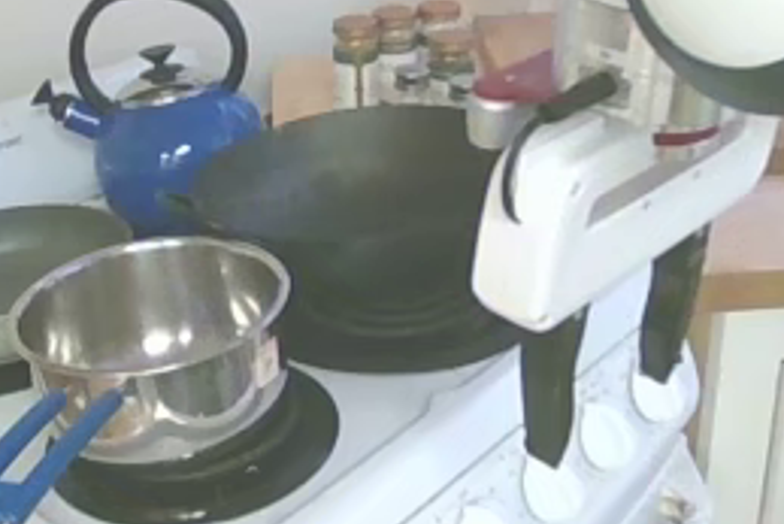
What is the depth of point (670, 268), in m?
0.594
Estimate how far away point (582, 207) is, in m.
0.481
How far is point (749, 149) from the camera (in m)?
0.576
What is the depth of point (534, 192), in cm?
47.2
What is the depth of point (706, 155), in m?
0.546
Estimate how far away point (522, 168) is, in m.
0.468
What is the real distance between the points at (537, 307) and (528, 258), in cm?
2.2
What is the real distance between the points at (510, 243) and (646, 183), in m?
0.079
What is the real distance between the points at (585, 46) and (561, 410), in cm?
17.2
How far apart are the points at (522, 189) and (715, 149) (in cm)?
13.5
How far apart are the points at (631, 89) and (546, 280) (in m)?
0.086
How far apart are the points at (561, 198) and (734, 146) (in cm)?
14.4
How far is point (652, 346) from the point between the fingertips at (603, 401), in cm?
4.3
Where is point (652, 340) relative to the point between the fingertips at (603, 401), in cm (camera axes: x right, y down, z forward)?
3.0, -2.8, 1.7
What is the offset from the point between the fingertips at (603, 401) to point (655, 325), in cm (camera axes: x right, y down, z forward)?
3.0, -3.6, 1.3
